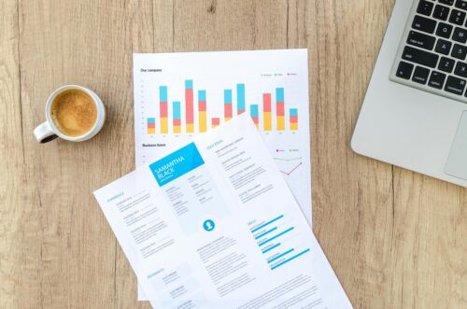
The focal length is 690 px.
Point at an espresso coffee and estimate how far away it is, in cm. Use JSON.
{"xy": [74, 112], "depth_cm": 81.1}
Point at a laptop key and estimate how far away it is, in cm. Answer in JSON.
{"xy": [420, 57], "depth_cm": 78.2}
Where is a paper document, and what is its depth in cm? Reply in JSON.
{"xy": [224, 98], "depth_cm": 83.0}
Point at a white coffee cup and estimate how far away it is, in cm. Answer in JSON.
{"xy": [52, 130], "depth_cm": 79.8}
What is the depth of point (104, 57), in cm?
83.2
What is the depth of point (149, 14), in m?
0.833
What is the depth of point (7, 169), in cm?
83.2
